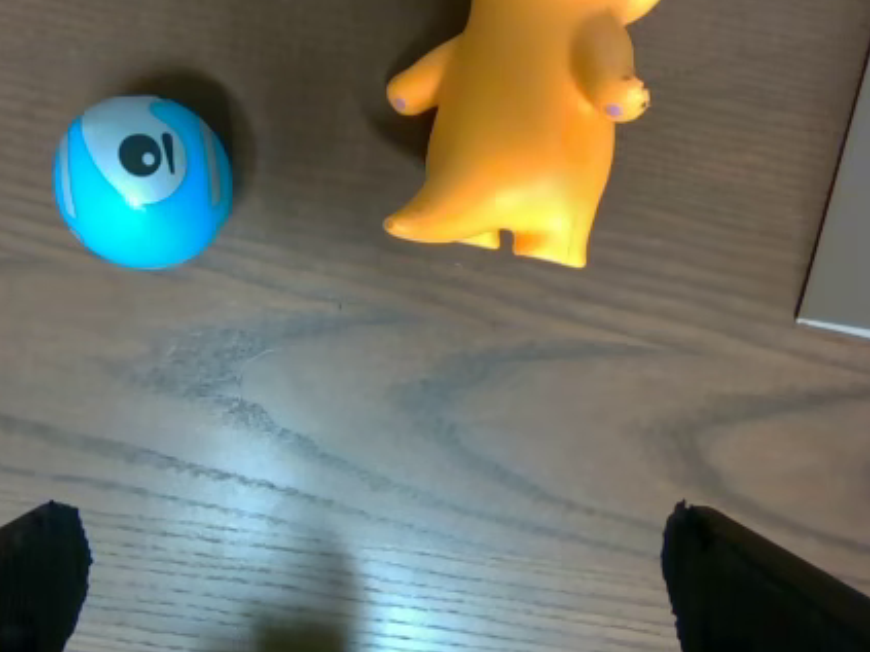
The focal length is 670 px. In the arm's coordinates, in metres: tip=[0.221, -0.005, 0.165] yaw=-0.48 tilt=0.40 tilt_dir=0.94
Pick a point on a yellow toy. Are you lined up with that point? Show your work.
Yellow toy: at (531, 87)
Spot straight below the gripper: (338, 359)
Error right in the image ≈ 0.057 m
Error up in the image ≈ 0.095 m
Image right, in the arm's axes = (cos(yaw), sin(yaw)) = (cos(-0.48), sin(-0.48)) = (0.887, -0.462)
Image up, in the arm's axes = (-sin(yaw), cos(yaw)) = (0.462, 0.887)
Move = error right * image right + error up * image up = 0.057 * (0.887, -0.462) + 0.095 * (0.462, 0.887) = (0.094, 0.058) m
Goal = tip + move = (0.221, -0.005) + (0.094, 0.058) = (0.315, 0.053) m
Length of the move = sqrt(0.094^2 + 0.058^2) = 0.110 m
Lined up (within 0.02 m)? 0.110 >= 0.02, so no
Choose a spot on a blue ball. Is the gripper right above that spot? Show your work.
Blue ball: at (142, 167)
Spot straight below the gripper: (338, 359)
Error right in the image ≈ -0.061 m
Error up in the image ≈ 0.068 m
Image right, in the arm's axes = (cos(yaw), sin(yaw)) = (cos(-0.48), sin(-0.48)) = (0.887, -0.462)
Image up, in the arm's axes = (-sin(yaw), cos(yaw)) = (0.462, 0.887)
Move = error right * image right + error up * image up = -0.061 * (0.887, -0.462) + 0.068 * (0.462, 0.887) = (-0.023, 0.088) m
Goal = tip + move = (0.221, -0.005) + (-0.023, 0.088) = (0.198, 0.083) m
Length of the move = sqrt((-0.023)^2 + 0.088^2) = 0.091 m
Lined up (within 0.02 m)? 0.091 >= 0.02, so no
